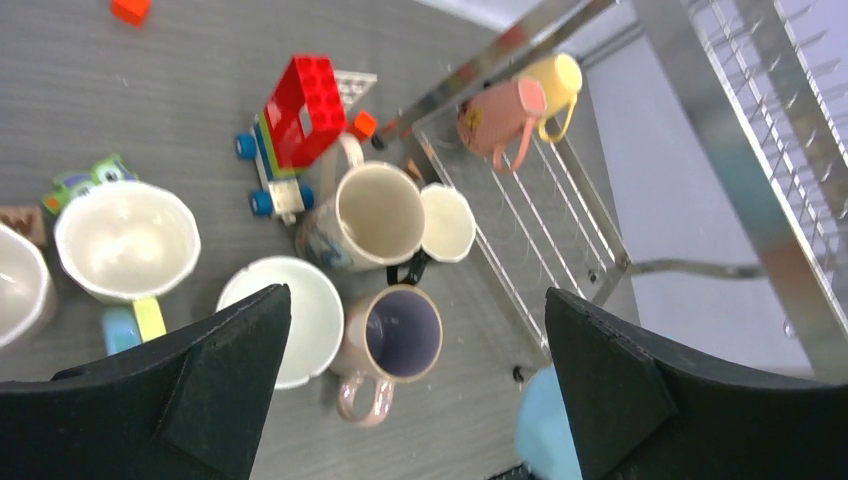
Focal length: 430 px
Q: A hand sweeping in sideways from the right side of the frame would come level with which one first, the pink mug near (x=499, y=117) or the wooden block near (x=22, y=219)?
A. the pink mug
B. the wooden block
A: A
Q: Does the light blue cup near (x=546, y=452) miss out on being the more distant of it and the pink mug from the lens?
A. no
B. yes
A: B
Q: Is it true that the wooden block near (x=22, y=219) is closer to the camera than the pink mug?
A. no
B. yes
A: B
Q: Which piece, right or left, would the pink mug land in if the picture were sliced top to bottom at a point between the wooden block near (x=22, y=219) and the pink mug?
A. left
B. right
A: B
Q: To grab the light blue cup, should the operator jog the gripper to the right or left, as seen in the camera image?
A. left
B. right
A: B
